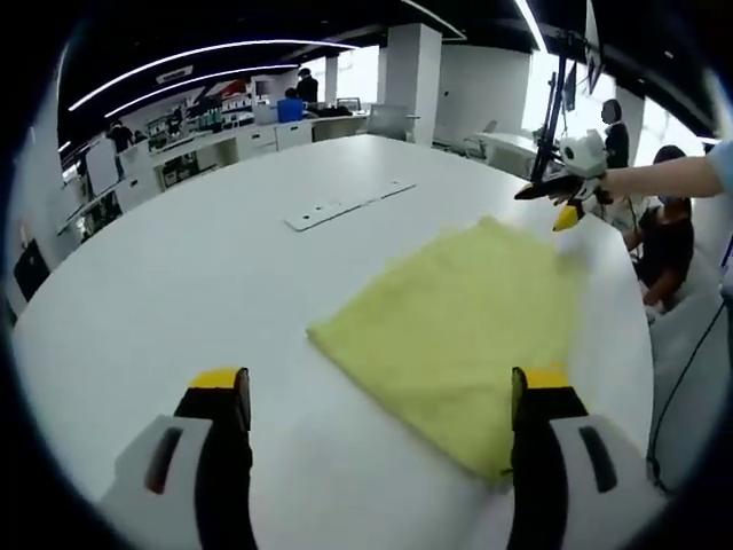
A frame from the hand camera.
The camera's distance to the yellow garment at pixel <464, 332> comes out to 0.21 meters.
Comparing the spot at <290, 175> with the white table at pixel <172, 287>, the object at greater depth is the spot at <290, 175>.
The estimated depth of the spot at <201, 140> from the camera is 1.75 meters.
